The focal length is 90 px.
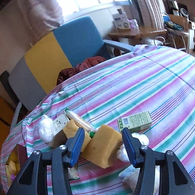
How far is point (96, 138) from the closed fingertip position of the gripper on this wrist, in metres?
0.049

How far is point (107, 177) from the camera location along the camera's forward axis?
13.6cm

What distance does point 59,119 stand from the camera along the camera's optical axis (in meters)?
0.230

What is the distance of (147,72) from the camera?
29.2 cm

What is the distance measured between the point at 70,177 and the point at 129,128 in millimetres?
170

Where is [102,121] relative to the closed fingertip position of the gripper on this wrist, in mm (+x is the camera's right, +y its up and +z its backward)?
(4, -16, -112)

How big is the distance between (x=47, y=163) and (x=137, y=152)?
0.084m

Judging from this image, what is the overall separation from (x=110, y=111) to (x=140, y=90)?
0.111 m

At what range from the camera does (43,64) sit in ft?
2.388

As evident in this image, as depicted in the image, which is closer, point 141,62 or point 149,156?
point 149,156

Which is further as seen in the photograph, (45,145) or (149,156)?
(45,145)

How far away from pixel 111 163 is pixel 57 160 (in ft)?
0.388

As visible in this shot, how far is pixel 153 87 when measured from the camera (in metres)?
0.242

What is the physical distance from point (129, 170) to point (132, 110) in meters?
0.148

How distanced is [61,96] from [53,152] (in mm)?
315

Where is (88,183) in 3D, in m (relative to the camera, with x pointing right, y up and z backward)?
(-0.024, -0.186, -0.135)

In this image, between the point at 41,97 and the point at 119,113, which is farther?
the point at 41,97

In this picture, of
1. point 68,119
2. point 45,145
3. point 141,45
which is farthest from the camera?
point 141,45

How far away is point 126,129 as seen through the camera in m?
0.104

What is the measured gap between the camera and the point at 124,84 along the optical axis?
0.963 feet

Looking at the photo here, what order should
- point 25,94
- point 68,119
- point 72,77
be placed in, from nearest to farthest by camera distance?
point 68,119 → point 72,77 → point 25,94

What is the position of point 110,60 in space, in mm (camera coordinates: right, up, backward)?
(61, 183, -420)

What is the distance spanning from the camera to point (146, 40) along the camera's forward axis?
2.270 ft

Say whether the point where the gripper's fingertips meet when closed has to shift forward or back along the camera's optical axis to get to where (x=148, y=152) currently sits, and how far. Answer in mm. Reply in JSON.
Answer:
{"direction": "back", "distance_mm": 66}

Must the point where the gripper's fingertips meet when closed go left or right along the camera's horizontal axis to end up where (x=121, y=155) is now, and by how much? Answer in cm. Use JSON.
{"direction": "right", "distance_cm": 3.1}

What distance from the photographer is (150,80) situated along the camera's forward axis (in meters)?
0.263

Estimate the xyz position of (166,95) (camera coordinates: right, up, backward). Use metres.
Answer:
(0.191, 0.011, -0.205)
